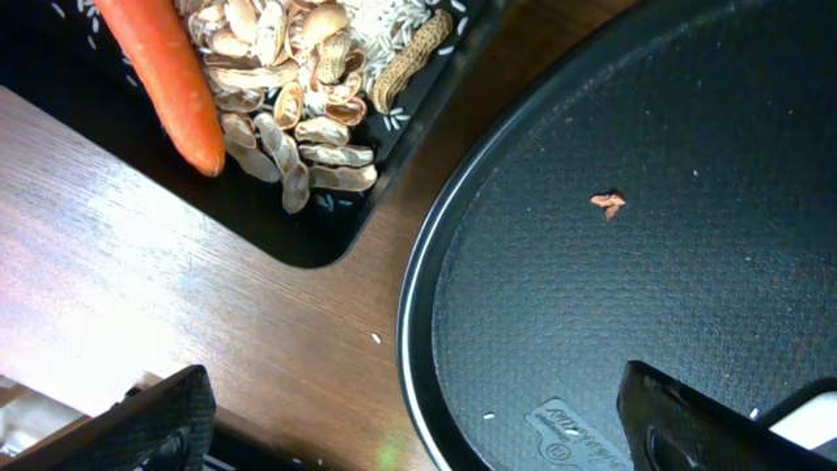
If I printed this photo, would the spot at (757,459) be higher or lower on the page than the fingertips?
lower
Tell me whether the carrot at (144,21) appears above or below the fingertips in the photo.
above
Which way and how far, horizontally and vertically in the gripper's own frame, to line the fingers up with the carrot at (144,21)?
left by 0.108 m, up by 0.075 m
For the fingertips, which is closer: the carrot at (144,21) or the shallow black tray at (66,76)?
the carrot
